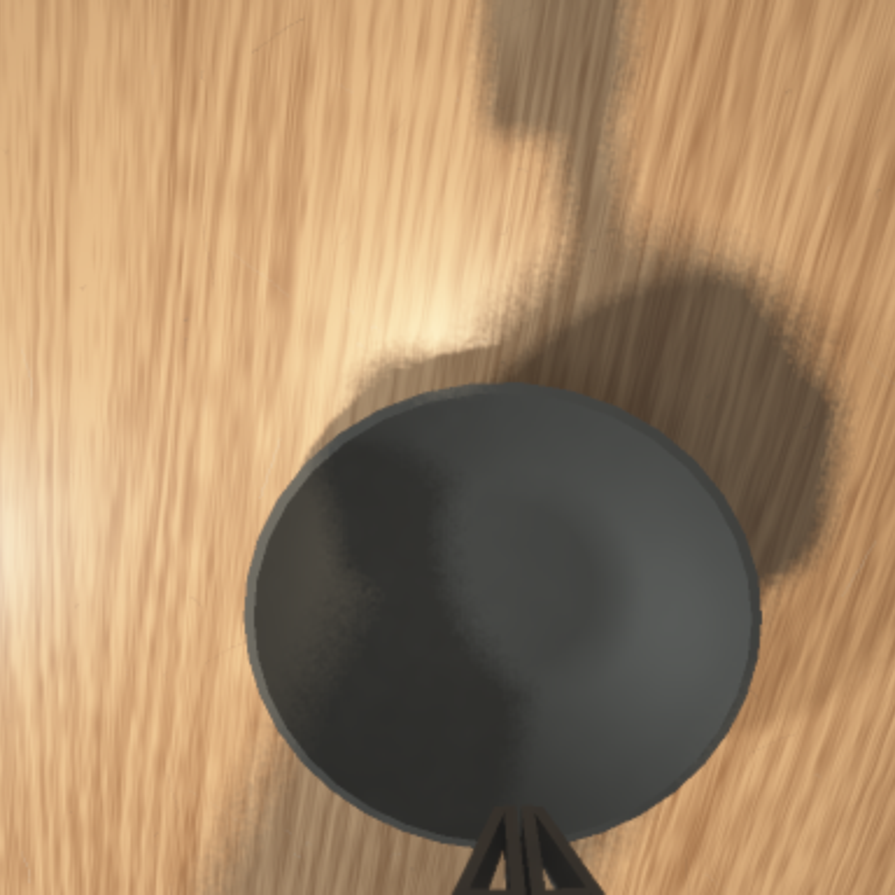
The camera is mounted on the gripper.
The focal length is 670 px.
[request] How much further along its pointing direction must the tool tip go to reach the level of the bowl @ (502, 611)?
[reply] Around 4.2 inches forward.
